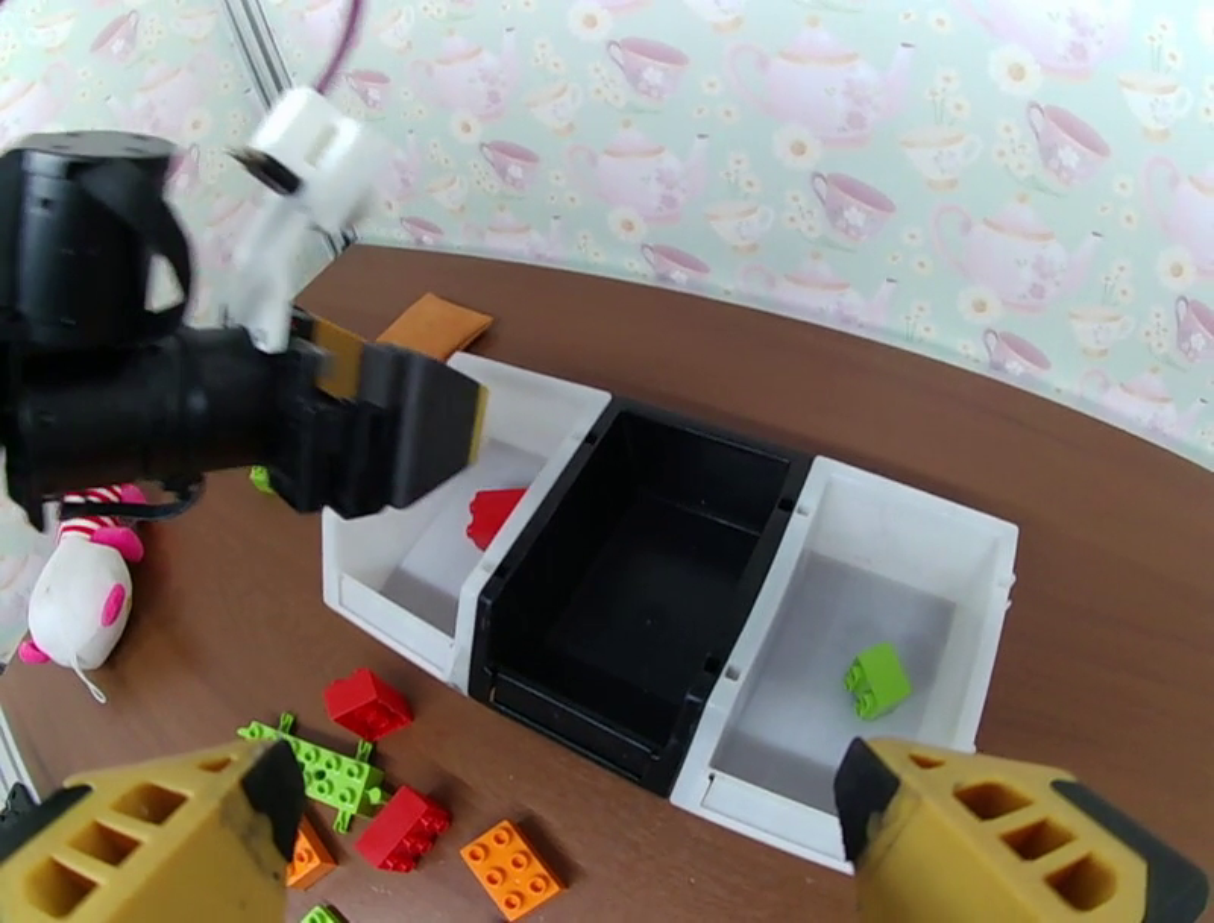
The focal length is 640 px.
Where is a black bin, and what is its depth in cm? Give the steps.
Position in the image: (613, 611)
Edges: (555, 738), (695, 424)
Span in pixels = sqrt((695 - 555)^2 + (738 - 424)^2) = 344 px
Physical span ≈ 17.9 cm
Depth = focal length * physical span / span in pixels = 640 * 17.9 / 344 = 33.3 cm
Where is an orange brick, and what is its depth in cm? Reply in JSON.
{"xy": [500, 856], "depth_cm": 27.4}
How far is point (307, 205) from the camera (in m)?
0.20
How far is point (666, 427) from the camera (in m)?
0.35
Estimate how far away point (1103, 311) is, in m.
0.34
